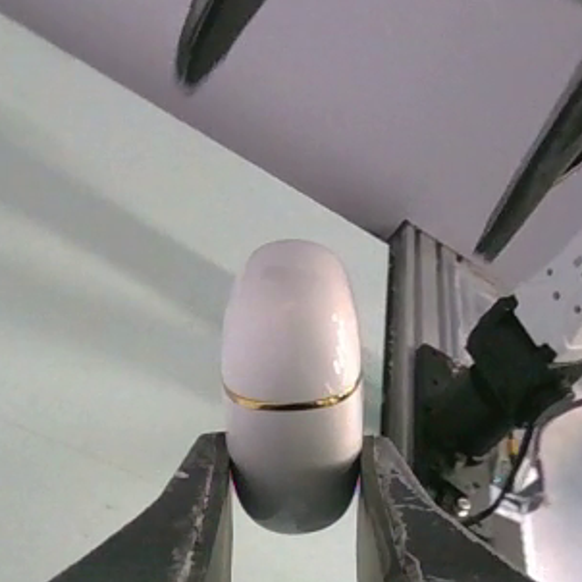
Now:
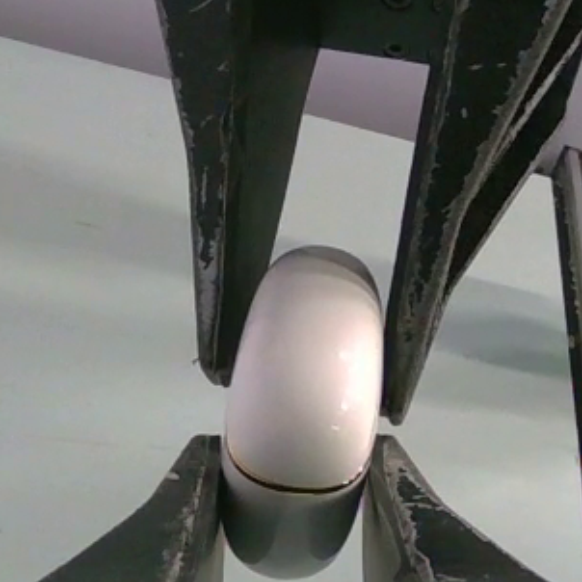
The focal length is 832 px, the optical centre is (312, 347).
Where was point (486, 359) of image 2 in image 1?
hidden
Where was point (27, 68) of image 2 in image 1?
out of view
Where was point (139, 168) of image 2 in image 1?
[3, 120]
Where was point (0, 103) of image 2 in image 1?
out of view
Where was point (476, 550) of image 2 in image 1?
on the gripper
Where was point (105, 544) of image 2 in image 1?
on the gripper
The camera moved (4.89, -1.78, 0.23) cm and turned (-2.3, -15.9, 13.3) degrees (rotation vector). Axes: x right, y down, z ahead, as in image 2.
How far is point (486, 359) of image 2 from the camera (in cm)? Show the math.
Match in image 1: hidden, so can't triangulate
Estimated depth ≈ 63.1 cm
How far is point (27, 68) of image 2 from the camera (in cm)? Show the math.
Match in image 1: out of view, so can't triangulate
Estimated depth ≈ 78.9 cm
